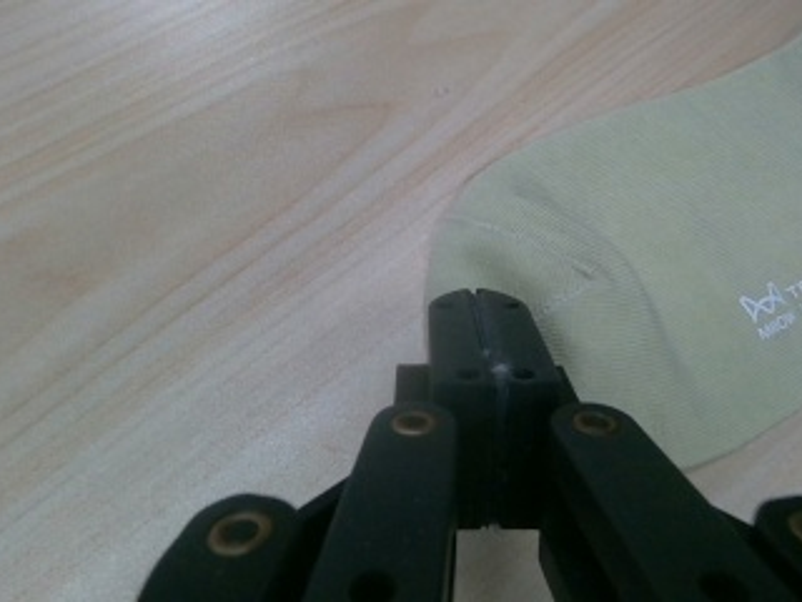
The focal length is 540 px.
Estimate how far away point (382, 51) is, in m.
0.143
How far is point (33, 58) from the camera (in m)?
0.135
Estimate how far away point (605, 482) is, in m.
0.061
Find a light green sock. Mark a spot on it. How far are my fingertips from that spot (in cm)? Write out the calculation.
Where the fingertips would meet: pixel (470, 332), depth ≈ 11.2 cm
Light green sock: pixel (715, 232), depth ≈ 13.1 cm
Forward = object depth − fingertip depth = 13.1 − 11.2 = 1.9 cm
Right of the fingertips ≈ 6.1 cm
Down from the fingertips ≈ -2.3 cm
Distance = √(forward² + right² + down²) = √(1.9² + 6.1² + (-2.3)²) = 6.8 cm
